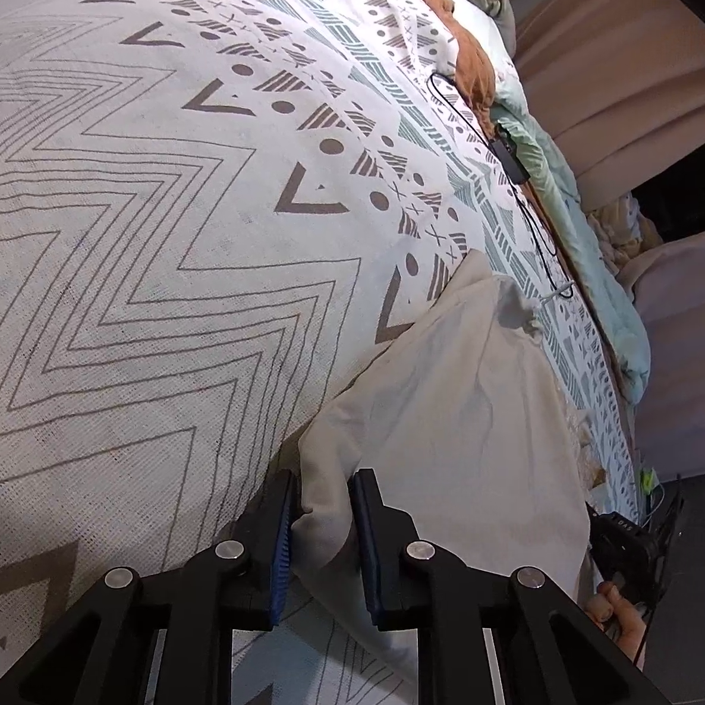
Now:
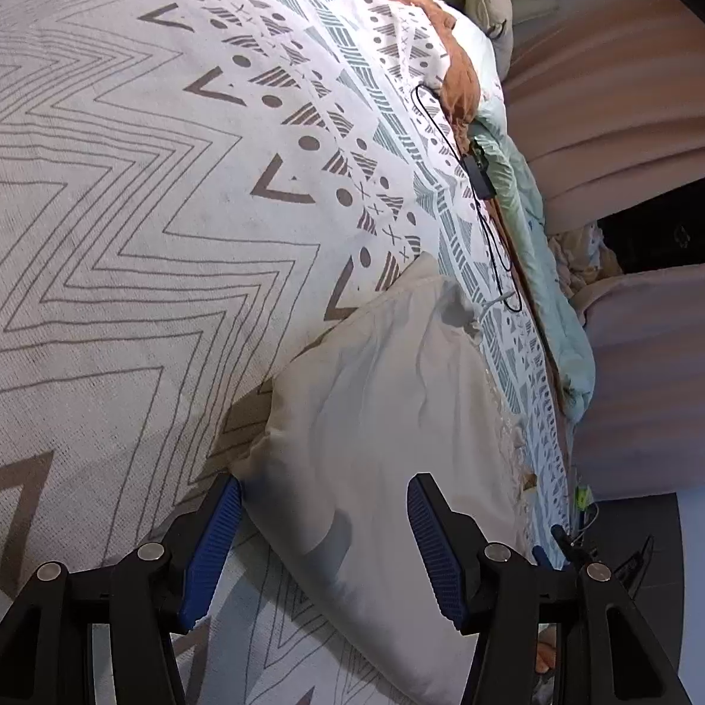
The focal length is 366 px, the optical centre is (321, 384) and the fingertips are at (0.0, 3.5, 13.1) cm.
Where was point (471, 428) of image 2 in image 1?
[545, 436]
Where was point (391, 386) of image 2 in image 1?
[452, 404]
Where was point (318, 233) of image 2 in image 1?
[357, 245]
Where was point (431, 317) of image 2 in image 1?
[491, 322]
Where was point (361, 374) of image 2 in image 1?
[418, 396]
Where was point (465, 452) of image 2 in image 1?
[540, 463]
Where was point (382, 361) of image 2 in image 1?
[441, 378]
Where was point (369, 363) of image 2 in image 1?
[427, 383]
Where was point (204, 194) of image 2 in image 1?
[222, 218]
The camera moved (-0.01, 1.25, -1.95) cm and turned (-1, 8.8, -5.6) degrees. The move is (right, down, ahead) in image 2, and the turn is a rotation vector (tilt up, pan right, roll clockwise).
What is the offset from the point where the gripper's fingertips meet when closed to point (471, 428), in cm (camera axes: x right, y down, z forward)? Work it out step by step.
Match in image 1: (545, 436)
Lens distortion: too large to triangulate
Depth by eye ≈ 28.1 cm
Right of the camera ≈ 12.4 cm
Down from the camera ≈ 3.6 cm
From the fingertips = (right, down, depth) - fingertips = (12.4, 3.6, 28.1) - (0.0, 3.5, 13.1) = (12.4, 0.1, 15.0) cm
Between the fingers? no
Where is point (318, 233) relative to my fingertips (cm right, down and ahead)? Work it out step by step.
Match in image 1: (357, 245)
Lens distortion: small
Without the rotation = (357, 245) rotated by (1, -8.8, 5.6) degrees = (315, 240)
Parallax in y = 240 - 233 = 7 px, too small to triangulate
Depth by eye ≈ 18.9 cm
Right of the camera ≈ -0.2 cm
Down from the camera ≈ -8.3 cm
From the fingertips = (right, down, depth) - fingertips = (-0.2, -8.3, 18.9) - (0.0, 3.5, 13.1) = (-0.2, -11.8, 5.8) cm
Between the fingers? no
